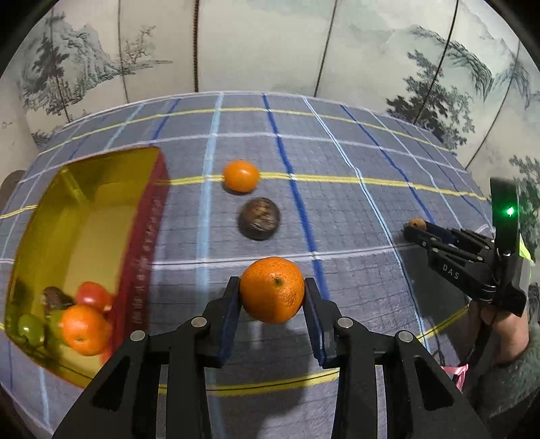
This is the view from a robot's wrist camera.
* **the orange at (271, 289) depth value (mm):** 99
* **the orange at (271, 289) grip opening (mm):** 35
